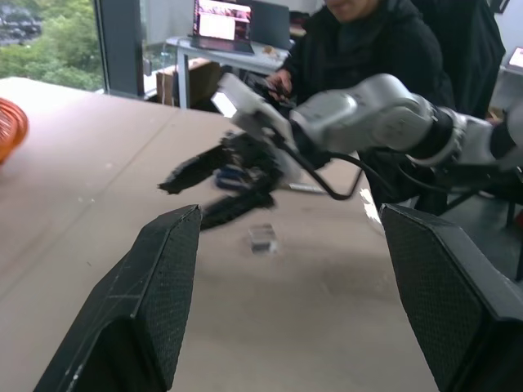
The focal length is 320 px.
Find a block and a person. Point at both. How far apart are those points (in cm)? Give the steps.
Block: at (261, 238), depth ~ 35.8 cm
Person: at (368, 40), depth ~ 85.5 cm
Offset in the image plane ~ 54.5 cm
Depth offset = 85.5 - 35.8 = 49.7 cm
Straight-line distance = sqrt(offset in the image plane**2 + depth offset**2) = sqrt(54.5**2 + 49.7**2) = 73.8 cm
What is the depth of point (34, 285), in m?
0.286
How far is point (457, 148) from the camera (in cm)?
32.4
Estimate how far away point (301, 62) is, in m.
1.056
